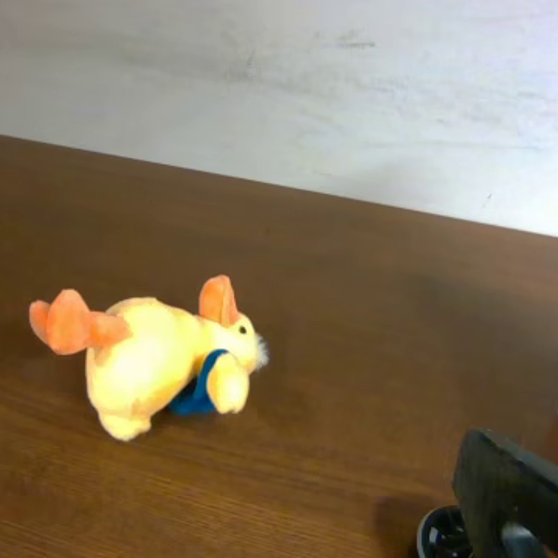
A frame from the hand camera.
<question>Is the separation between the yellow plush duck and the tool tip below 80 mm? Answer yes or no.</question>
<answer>No.</answer>
